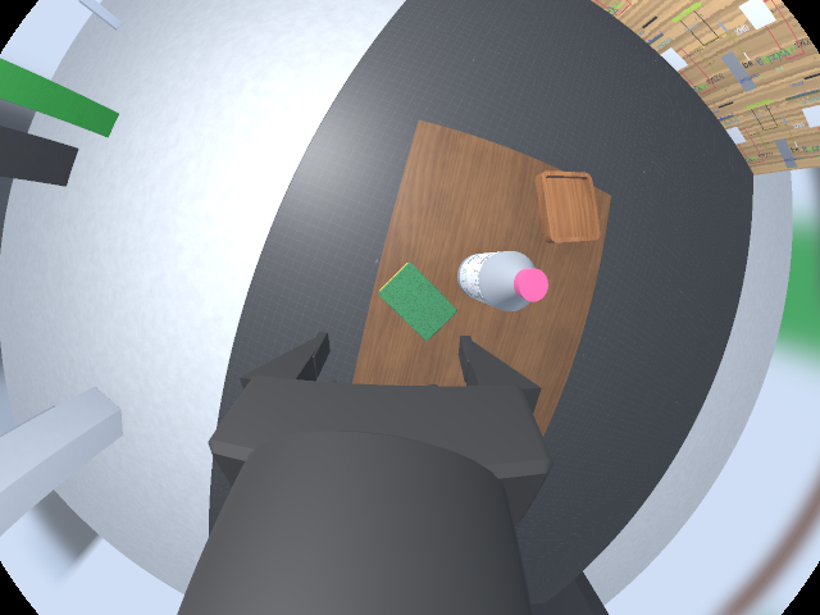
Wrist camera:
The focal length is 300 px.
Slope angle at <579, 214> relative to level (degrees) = 0
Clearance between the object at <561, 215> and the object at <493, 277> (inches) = 4
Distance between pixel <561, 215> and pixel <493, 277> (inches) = 9
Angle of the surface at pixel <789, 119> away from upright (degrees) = 0
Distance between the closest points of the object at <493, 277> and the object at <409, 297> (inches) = 1
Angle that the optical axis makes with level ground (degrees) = 81
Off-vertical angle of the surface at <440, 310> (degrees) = 90
